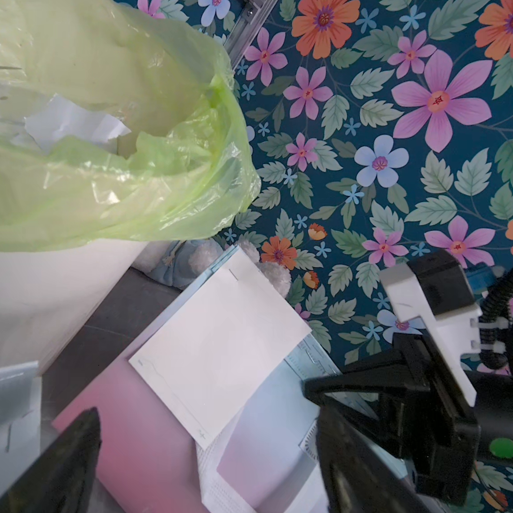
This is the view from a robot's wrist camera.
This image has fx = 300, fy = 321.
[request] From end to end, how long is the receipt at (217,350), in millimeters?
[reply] The real-world length of the receipt at (217,350) comes to approximately 117 millimeters.
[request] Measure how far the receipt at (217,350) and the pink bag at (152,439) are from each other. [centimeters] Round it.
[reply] A straight line from the receipt at (217,350) to the pink bag at (152,439) would be 7 centimeters long.
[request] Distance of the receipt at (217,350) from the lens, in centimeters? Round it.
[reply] In camera coordinates, the receipt at (217,350) has a depth of 23 centimeters.
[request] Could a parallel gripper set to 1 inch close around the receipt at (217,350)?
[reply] No
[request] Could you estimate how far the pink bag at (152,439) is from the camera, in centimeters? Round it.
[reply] Measured from the camera, the pink bag at (152,439) is 22 centimeters away.
